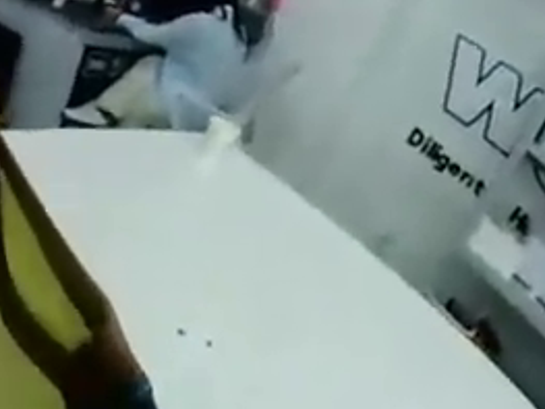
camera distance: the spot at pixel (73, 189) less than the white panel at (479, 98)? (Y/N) Y
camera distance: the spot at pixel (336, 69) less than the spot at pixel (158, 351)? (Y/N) N
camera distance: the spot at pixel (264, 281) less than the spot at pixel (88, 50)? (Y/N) Y
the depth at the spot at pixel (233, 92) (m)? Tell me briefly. Somewhere near 2.25 meters.
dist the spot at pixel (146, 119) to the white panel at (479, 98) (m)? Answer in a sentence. That's roughly 1.85 meters.
